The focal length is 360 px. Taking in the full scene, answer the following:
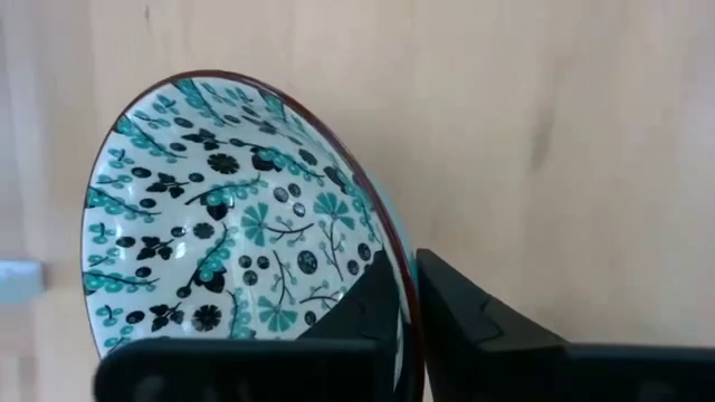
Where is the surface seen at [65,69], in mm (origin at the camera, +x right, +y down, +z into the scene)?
(-128, -58, 155)

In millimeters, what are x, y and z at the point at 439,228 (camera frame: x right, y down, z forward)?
(30, 9, 137)

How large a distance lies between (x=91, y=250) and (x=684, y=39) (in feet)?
0.684

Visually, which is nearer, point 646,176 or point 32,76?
point 646,176

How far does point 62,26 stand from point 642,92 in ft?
0.753

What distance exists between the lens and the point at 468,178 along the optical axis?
134mm

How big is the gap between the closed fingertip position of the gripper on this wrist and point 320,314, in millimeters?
38

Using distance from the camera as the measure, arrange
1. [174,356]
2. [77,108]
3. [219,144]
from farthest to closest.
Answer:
1. [77,108]
2. [219,144]
3. [174,356]

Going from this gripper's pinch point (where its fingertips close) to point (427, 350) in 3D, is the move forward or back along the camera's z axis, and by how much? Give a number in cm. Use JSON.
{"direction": "back", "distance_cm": 3.7}

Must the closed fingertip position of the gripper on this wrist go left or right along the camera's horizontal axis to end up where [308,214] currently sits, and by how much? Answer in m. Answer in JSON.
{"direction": "left", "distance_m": 0.028}

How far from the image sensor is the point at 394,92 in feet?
0.443

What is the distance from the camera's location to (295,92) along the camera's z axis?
0.141m

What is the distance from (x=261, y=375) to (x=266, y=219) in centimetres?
10.3

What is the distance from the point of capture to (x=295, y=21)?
0.453 ft

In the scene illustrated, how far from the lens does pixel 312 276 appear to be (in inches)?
5.17

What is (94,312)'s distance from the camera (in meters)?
0.116

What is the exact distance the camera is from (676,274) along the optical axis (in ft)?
0.414

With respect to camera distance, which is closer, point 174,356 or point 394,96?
point 174,356

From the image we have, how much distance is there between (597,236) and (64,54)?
0.745 ft

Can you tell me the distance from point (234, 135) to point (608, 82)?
0.128 m

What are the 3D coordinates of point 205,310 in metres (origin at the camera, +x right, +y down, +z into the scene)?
(-0.057, 0.039, 0.133)

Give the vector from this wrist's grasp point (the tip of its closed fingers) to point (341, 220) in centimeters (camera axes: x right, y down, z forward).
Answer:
(-1.7, -1.4, 1.4)

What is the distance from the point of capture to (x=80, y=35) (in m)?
0.152

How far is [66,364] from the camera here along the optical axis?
169mm

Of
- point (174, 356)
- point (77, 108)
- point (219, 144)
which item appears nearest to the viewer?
point (174, 356)

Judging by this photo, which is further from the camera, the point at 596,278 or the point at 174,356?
the point at 596,278
